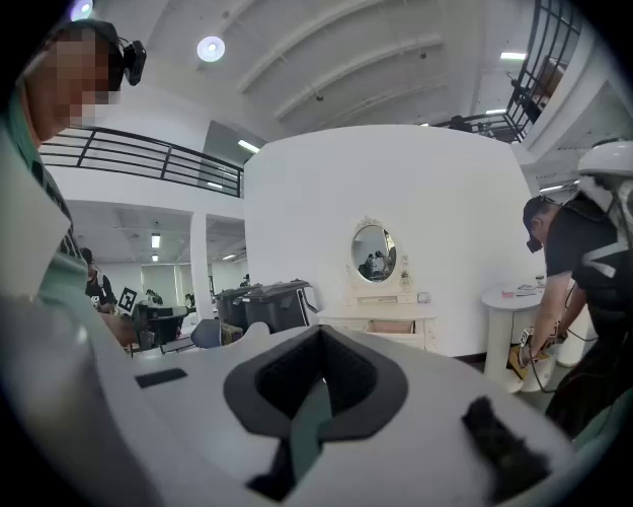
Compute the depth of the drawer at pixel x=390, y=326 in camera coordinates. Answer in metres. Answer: approximately 1.02 m
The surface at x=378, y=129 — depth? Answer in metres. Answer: approximately 1.41 m
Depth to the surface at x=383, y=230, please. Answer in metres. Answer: approximately 1.43 m
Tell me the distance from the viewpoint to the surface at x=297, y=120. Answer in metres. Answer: approximately 4.25 m
